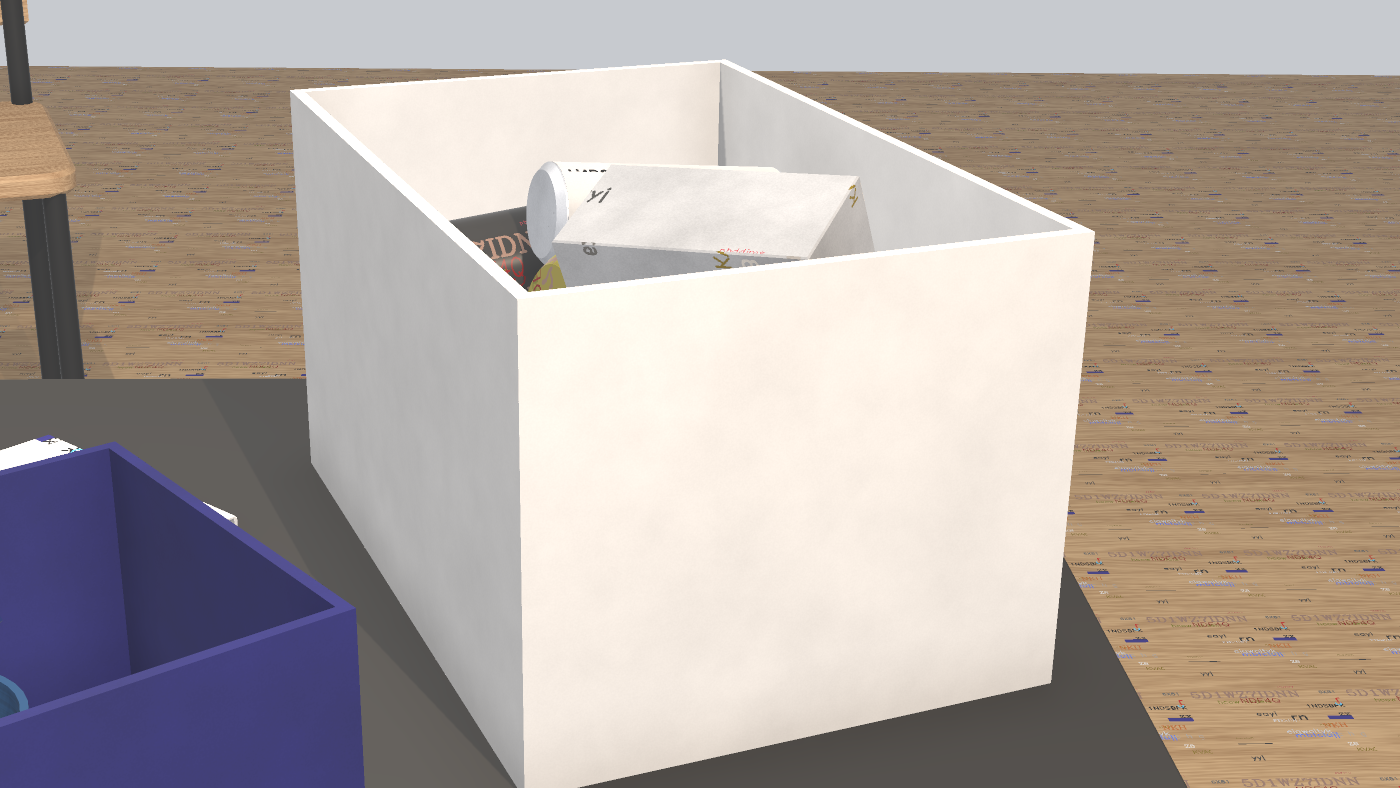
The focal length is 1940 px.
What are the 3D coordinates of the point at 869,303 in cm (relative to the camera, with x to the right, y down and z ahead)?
(6.9, -3.7, 79.6)

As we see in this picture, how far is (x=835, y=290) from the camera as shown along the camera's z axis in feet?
2.58

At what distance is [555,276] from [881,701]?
0.841ft

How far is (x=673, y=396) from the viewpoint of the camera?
2.537ft

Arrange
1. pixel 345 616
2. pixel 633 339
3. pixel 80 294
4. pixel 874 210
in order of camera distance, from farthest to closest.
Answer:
1. pixel 80 294
2. pixel 874 210
3. pixel 633 339
4. pixel 345 616

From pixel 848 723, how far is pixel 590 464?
0.625ft

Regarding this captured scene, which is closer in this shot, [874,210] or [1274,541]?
[874,210]

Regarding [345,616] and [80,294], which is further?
[80,294]

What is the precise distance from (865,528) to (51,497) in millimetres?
349

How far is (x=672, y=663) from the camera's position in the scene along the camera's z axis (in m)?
0.82

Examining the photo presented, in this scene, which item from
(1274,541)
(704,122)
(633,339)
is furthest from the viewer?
(1274,541)

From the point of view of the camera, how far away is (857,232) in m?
0.84

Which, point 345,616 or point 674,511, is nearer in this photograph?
point 345,616

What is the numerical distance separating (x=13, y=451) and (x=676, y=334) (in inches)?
20.45

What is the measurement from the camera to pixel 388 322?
91.9 centimetres

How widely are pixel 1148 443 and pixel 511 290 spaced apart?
2.19 m

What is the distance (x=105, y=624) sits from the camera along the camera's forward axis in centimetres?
86.8

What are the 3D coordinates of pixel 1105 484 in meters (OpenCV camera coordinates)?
(0.557, 0.124, 2.666)

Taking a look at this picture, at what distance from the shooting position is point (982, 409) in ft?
2.75

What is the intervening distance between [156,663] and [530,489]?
0.21m

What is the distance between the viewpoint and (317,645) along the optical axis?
0.70m

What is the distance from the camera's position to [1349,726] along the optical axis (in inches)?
81.88

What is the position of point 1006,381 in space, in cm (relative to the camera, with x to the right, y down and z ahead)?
(13.2, -0.5, 83.9)
